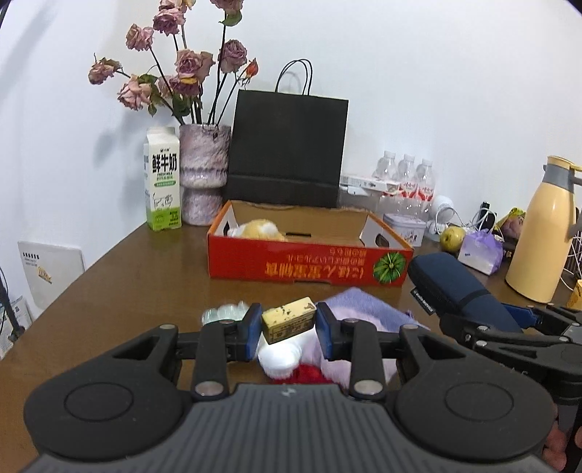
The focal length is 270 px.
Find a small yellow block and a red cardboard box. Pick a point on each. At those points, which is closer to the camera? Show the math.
Small yellow block: pixel (289, 319), depth: about 13.6 cm
Red cardboard box: pixel (309, 262), depth: about 40.7 cm
Depths: 13.6 < 40.7
Answer: small yellow block
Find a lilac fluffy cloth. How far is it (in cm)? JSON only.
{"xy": [364, 309], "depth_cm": 35.4}
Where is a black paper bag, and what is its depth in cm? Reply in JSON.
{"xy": [287, 152], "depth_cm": 58.5}
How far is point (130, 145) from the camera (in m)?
0.651
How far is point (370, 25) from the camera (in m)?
0.555
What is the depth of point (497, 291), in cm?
44.0
